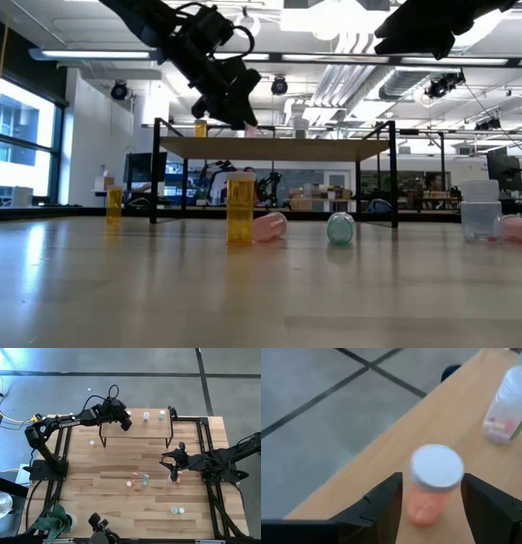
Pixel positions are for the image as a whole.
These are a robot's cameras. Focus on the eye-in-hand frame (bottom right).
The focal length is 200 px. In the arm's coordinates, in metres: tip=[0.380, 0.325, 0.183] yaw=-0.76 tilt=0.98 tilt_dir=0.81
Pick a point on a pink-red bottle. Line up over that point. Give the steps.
Pink-red bottle: pixel (431, 496)
Going straight down, the gripper lands at: (435, 482)
Gap right in the image ≈ -0.003 m
Gap up in the image ≈ -0.010 m
Image right, in the arm's axes = (cos(yaw), sin(yaw)) = (cos(-0.76), sin(-0.76)) = (0.725, -0.689)
Image up, in the arm's axes = (-sin(yaw), cos(yaw)) = (0.689, 0.725)
Move = gap right × image right + gap up × image up = -0.003 × (0.725, -0.689) + (-0.010) × (0.689, 0.725) = (-0.009, -0.005) m
Target = tip + move = (0.380, 0.325) + (-0.009, -0.005) = (0.371, 0.320) m
Distance to move = √((-0.009)² + (-0.005)²) = 0.010 m
Lined up before the move (within 0.02 m)? 0.010 < 0.02, so yes
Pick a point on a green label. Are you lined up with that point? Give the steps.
Green label: pixel (520, 428)
Going straight down, the gripper lands at: (435, 482)
Gap right in the image ≈ 0.077 m
Gap up in the image ≈ 0.062 m
Image right, in the arm's axes = (cos(yaw), sin(yaw)) = (cos(-0.76), sin(-0.76)) = (0.725, -0.689)
Image up, in the arm's axes = (-sin(yaw), cos(yaw)) = (0.689, 0.725)
Move = gap right × image right + gap up × image up = 0.077 × (0.725, -0.689) + 0.062 × (0.689, 0.725) = (0.099, -0.008) m
Target = tip + move = (0.380, 0.325) + (0.099, -0.008) = (0.479, 0.317) m
Distance to move = √(0.099² + (-0.008)²) = 0.099 m
Lined up (within 0.02 m)? 0.099 ≥ 0.02, so no
